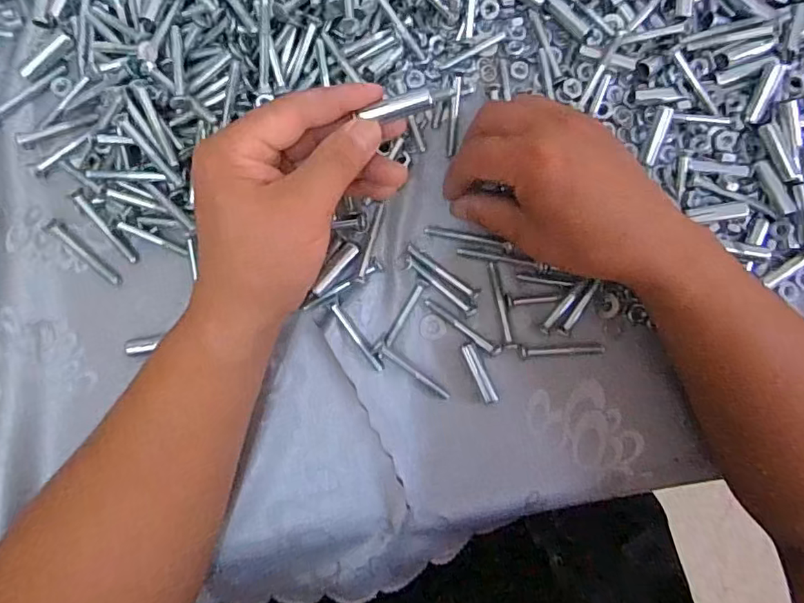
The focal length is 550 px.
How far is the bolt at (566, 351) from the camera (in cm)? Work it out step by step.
Endpoints: (518, 352), (603, 347)
Real size ≈ 5.4 cm
Size in the image = √((603 - 518)² + (352 - 347)²) = 85 px
Depth = focal length · real size / size in the image = 550 · 5.4 / 85 = 34.9 cm
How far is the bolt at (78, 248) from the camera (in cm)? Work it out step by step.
Endpoints: (49, 221), (120, 284)
Real size ≈ 5.9 cm
Size in the image = √((120 - 49)² + (284 - 221)²) = 95 px
Depth = focal length · real size / size in the image = 550 · 5.9 / 95 = 34.2 cm
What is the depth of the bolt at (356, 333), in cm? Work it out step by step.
Endpoints: (331, 303), (382, 370)
Real size ≈ 5.2 cm
Size in the image = √((382 - 331)² + (370 - 303)²) = 84 px
Depth = focal length · real size / size in the image = 550 · 5.2 / 84 = 34.0 cm
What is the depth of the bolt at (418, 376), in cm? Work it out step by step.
Endpoints: (379, 349), (449, 397)
Real size ≈ 5.3 cm
Size in the image = √((449 - 379)² + (397 - 349)²) = 85 px
Depth = focal length · real size / size in the image = 550 · 5.3 / 85 = 34.3 cm
